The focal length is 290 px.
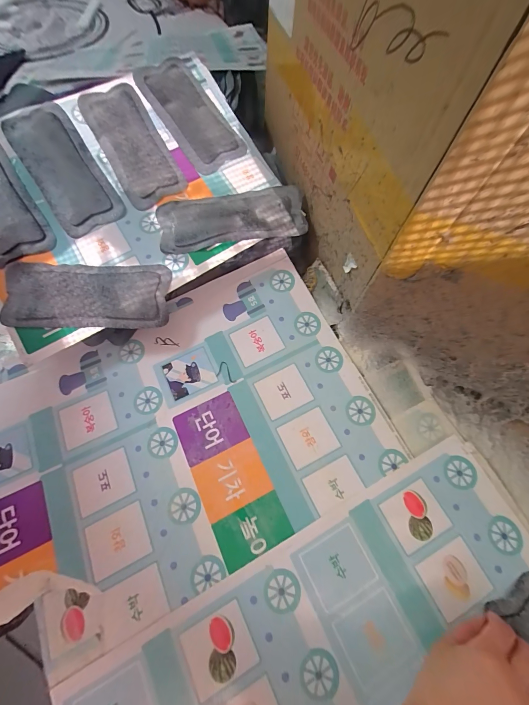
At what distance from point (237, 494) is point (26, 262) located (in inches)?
17.27

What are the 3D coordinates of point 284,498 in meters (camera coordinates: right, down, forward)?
(0.026, 0.181, 0.365)

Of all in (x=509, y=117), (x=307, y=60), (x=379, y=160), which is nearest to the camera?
(x=509, y=117)

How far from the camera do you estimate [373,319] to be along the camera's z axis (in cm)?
38.2

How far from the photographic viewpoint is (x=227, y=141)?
497 millimetres

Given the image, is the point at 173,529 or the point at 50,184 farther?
the point at 50,184

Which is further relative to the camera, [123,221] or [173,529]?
[123,221]

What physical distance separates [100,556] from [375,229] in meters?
0.483

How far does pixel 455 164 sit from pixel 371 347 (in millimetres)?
260

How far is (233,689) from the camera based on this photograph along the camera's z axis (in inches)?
11.83

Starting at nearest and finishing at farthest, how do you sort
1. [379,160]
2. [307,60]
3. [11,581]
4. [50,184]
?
[379,160] < [11,581] < [307,60] < [50,184]

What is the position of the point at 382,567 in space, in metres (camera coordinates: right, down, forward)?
(0.137, 0.247, 0.336)

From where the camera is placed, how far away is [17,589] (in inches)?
13.14

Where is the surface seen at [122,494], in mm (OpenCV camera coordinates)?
(-178, 178, 374)

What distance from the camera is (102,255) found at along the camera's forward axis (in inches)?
17.43

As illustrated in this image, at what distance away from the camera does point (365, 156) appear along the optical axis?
0.307m

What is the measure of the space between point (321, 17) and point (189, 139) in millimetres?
252

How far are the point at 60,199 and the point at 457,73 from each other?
519mm

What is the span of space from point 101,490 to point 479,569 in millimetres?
459

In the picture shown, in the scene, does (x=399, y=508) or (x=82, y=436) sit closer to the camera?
(x=399, y=508)

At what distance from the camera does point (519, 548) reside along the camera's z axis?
0.337m

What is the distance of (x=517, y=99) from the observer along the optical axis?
161 millimetres

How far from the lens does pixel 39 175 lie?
45.3 cm
